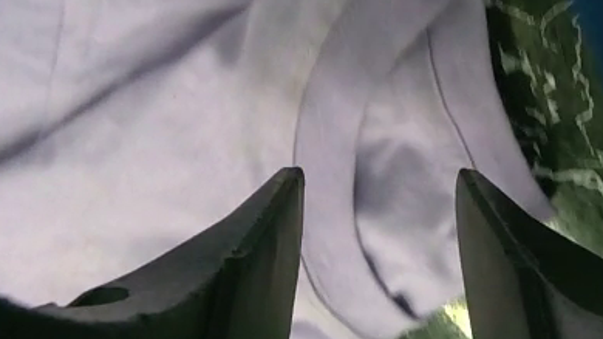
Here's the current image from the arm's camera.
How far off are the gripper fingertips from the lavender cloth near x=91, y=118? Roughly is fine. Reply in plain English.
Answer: Roughly 4 inches.
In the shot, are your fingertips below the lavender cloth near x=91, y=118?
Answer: Yes.
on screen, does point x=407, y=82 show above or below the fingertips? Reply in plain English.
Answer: Point x=407, y=82 appears above the fingertips in the shot.
